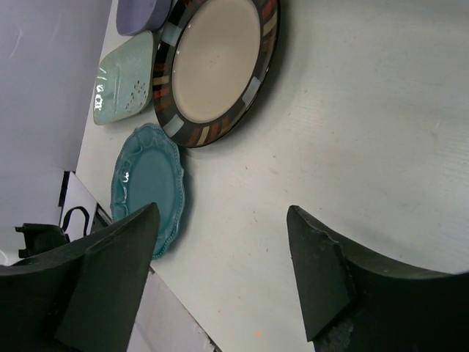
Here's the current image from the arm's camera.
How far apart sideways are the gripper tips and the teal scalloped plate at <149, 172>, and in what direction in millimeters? 127 millimeters left
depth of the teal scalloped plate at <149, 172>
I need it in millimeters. approx. 444 millimeters
